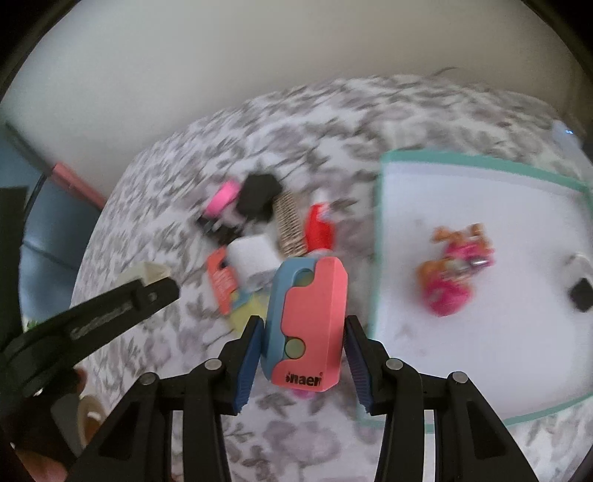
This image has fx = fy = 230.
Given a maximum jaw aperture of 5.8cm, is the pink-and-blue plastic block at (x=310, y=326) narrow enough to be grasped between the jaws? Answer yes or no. Yes
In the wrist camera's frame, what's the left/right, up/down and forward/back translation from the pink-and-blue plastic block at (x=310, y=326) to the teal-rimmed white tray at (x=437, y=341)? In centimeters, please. Right 10.1cm; down 3.1cm; forward 4.0cm
